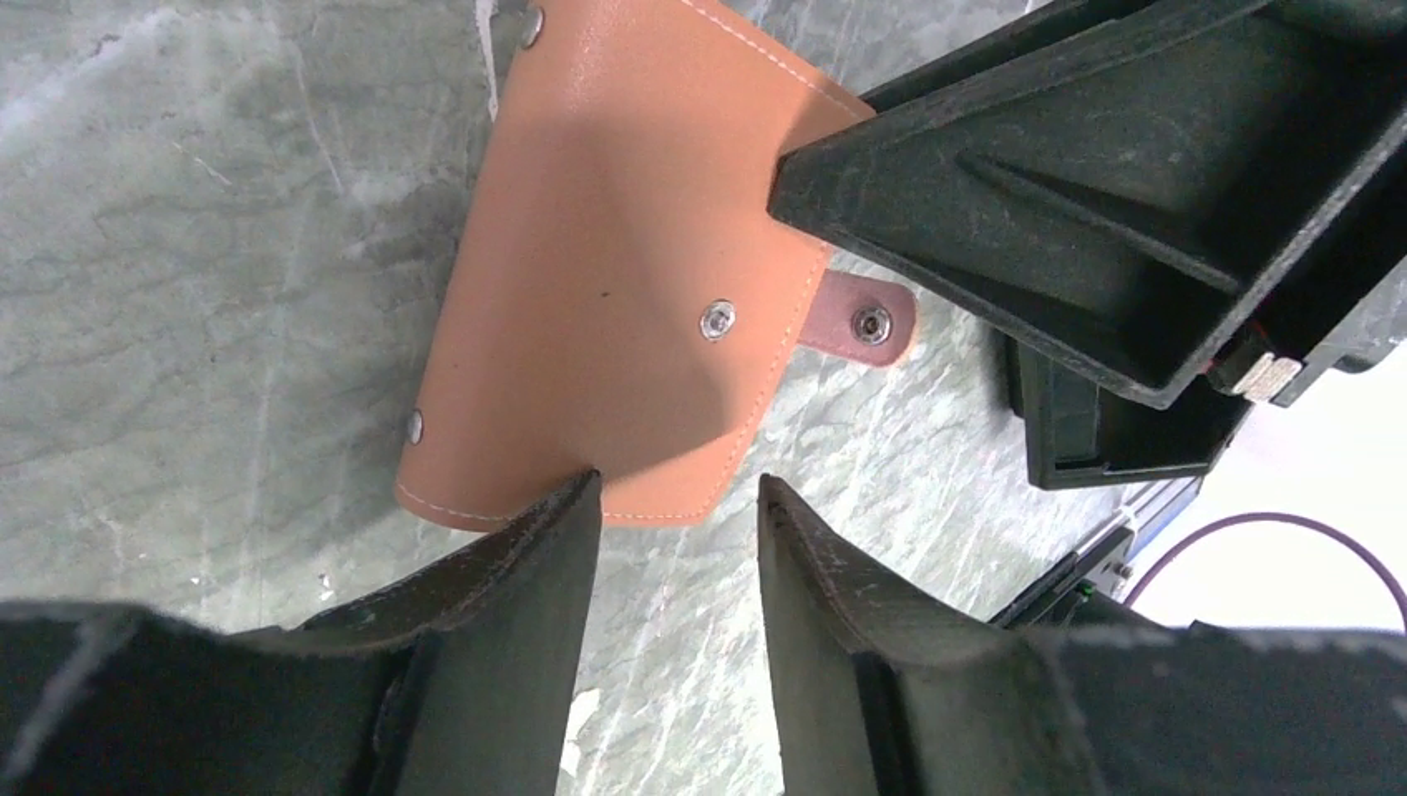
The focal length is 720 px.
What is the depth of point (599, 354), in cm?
13.9
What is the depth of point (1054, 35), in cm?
13.9
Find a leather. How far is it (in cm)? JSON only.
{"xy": [657, 108], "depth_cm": 12.4}
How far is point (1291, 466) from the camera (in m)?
0.60
